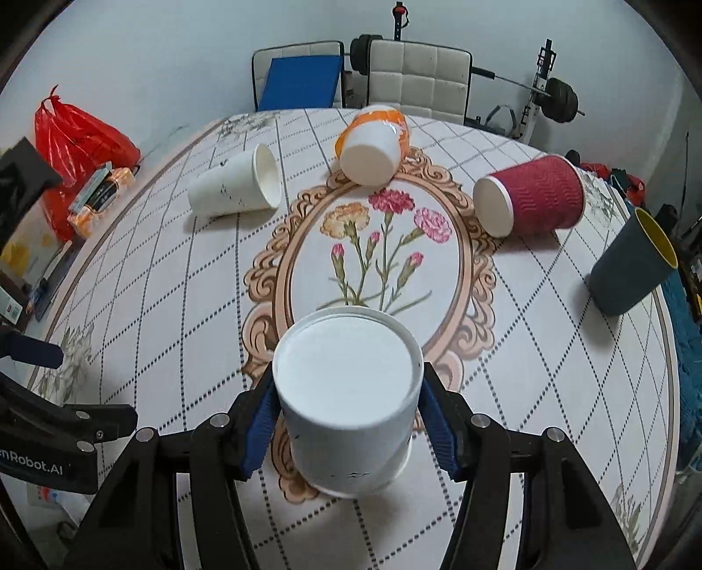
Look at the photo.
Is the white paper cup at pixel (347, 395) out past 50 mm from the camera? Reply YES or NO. YES.
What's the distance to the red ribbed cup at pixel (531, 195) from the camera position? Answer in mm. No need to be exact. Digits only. 147
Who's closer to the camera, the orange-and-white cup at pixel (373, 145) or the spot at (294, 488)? spot at (294, 488)
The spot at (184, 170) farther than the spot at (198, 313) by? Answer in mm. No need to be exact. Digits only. 107
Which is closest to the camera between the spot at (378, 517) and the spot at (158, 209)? spot at (378, 517)
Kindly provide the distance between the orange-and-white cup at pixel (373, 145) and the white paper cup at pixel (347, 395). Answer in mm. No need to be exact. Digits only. 182
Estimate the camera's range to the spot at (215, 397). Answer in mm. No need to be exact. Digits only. 129
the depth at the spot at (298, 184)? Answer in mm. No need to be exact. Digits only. 224
